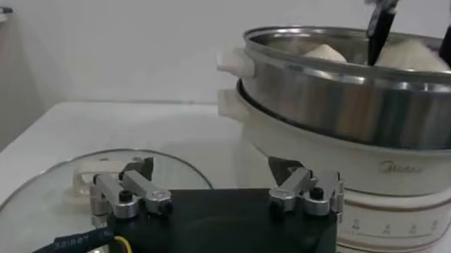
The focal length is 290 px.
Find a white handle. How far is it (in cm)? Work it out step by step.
Location: (234, 63)
Endpoints: (216, 62), (253, 62)
Apparent size = 253 − 216 = 37 px
Actual size ≈ 4.5 cm
Depth = focal length × actual size ÷ apparent size = 290 × 4.5 ÷ 37 = 35.3 cm
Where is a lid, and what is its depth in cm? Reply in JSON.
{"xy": [41, 214], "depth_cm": 36.8}
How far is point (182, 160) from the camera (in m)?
0.485
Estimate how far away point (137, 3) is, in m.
0.646
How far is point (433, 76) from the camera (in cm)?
23.4
